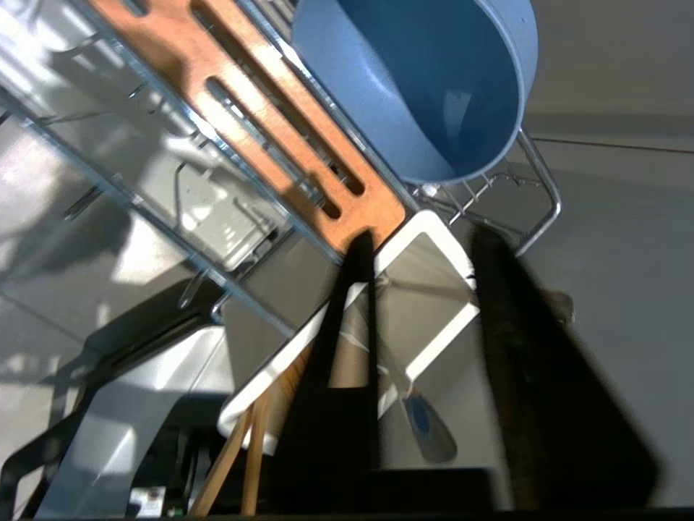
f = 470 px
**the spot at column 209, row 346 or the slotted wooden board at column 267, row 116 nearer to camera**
The slotted wooden board at column 267, row 116 is nearer.

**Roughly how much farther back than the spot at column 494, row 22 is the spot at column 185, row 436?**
The spot at column 185, row 436 is 495 mm farther back.

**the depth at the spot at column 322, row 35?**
237 mm, roughly.

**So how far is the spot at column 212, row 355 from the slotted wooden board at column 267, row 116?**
Close to 442 mm.

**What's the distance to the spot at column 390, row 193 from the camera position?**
Maybe 236 mm.

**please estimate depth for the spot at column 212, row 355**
That's 593 mm.

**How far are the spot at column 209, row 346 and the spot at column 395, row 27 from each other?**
Straight line: 457 mm.

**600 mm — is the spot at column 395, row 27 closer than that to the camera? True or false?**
True

